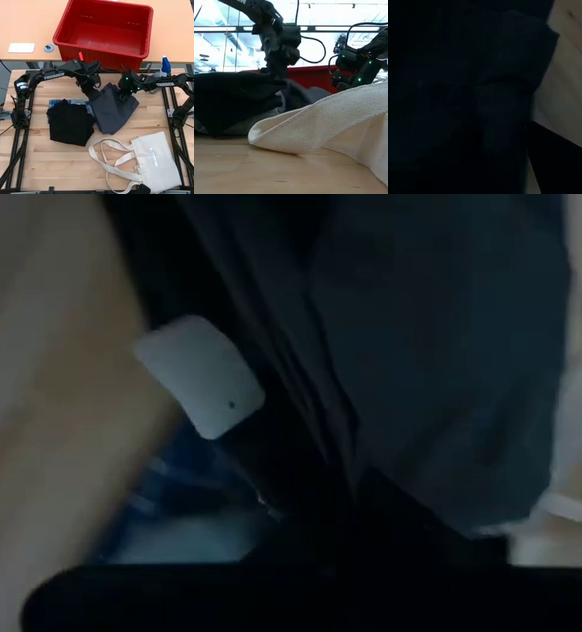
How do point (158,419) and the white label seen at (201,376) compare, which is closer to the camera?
the white label seen at (201,376)
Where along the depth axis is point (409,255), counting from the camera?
21.5 centimetres
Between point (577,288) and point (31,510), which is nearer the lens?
point (31,510)
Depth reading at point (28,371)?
18.7 centimetres
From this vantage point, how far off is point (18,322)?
18.3 centimetres
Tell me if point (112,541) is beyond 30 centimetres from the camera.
no
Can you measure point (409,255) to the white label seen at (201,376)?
13.2 centimetres
